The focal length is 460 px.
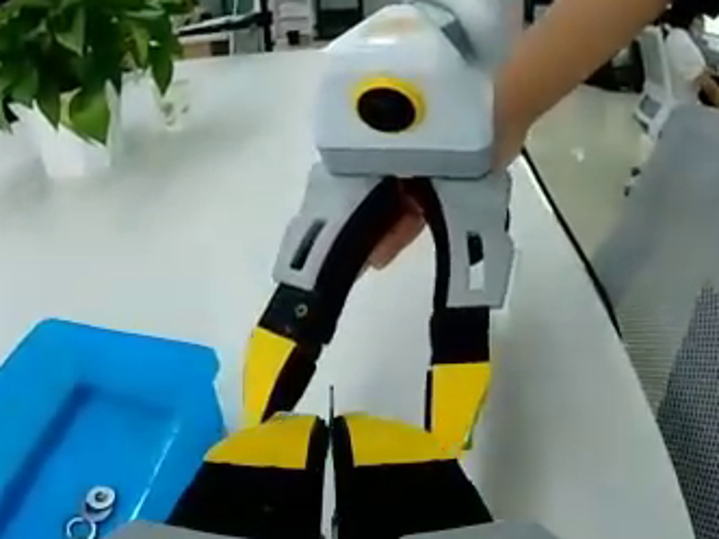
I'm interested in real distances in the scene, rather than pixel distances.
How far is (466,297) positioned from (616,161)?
3.269 m

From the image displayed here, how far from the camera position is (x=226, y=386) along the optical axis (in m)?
0.261

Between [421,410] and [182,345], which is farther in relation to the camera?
[421,410]

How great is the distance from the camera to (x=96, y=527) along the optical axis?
168mm

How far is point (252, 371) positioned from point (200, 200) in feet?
1.138

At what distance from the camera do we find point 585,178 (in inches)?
100.47

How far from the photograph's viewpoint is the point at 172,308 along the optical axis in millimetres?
322

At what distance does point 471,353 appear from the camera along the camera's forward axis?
161 millimetres

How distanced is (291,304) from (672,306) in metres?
0.270

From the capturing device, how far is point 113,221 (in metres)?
0.438

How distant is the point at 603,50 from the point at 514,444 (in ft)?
0.775

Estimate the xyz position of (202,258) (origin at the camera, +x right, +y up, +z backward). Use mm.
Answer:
(-135, 8, -380)

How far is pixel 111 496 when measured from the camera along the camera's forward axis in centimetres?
18.2

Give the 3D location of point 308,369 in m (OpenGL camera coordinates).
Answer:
(-0.020, -0.041, -0.184)

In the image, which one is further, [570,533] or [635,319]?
[635,319]

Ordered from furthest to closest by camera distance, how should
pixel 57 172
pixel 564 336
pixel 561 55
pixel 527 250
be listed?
pixel 57 172
pixel 527 250
pixel 564 336
pixel 561 55

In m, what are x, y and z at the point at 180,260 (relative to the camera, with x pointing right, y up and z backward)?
(-0.154, 0.005, -0.375)

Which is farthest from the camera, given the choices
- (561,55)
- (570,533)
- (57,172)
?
(57,172)

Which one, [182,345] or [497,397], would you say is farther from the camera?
[497,397]

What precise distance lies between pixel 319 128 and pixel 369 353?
15.5cm

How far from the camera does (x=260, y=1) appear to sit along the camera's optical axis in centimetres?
166.1

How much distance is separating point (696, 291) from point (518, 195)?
0.797 ft

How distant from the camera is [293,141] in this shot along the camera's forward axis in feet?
2.089
